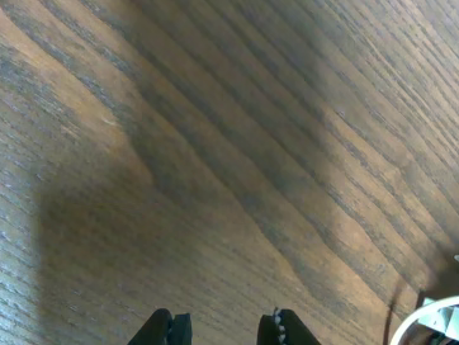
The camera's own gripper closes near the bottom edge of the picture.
Along where the gripper points, the separation between its tips and the wood grain is 0.076 m.
Aiming the tool tip at the wood grain without moving forward requires 0.002 m left and 0.021 m up.
